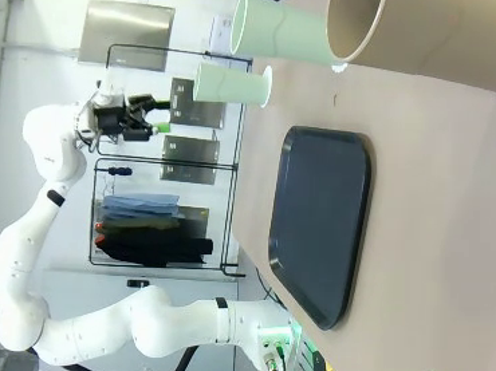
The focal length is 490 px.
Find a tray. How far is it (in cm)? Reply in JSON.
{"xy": [318, 220], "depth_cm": 71.4}
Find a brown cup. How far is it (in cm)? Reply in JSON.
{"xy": [437, 16], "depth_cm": 24.4}
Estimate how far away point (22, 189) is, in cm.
421.4
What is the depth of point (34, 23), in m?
3.88
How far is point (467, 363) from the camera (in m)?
0.39
